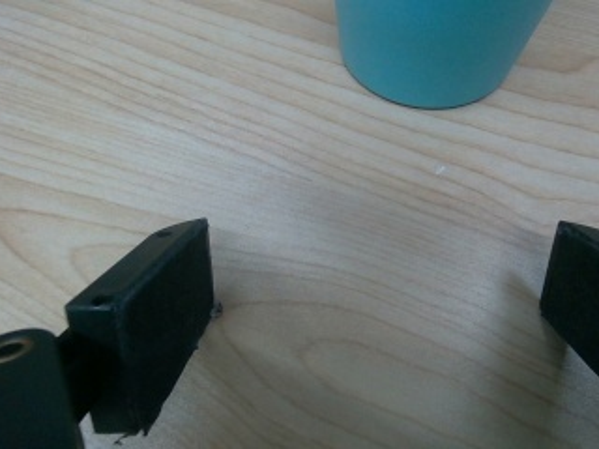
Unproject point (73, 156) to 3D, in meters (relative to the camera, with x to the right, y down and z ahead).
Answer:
(-0.068, -0.021, 0.129)

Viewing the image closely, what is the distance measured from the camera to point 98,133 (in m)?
0.132

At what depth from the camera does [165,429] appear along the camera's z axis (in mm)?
91

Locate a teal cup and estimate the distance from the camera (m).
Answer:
(437,47), 0.103 m

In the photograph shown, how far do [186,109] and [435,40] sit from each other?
79mm

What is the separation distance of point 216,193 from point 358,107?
0.171ft

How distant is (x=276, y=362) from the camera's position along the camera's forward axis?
0.095 metres

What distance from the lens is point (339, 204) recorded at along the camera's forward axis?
0.370ft

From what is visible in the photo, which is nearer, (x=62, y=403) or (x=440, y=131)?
(x=62, y=403)

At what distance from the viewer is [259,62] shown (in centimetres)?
14.2

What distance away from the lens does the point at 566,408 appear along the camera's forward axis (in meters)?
0.084

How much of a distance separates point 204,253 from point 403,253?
5.0cm

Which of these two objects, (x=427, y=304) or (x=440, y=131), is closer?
(x=427, y=304)

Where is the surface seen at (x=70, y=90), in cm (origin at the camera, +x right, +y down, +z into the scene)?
(-7.6, -4.5, 14.2)

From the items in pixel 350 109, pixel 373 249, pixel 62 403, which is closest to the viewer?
pixel 62 403

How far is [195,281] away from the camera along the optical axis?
82 mm

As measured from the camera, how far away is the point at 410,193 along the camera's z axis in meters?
0.112

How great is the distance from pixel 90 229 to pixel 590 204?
138mm
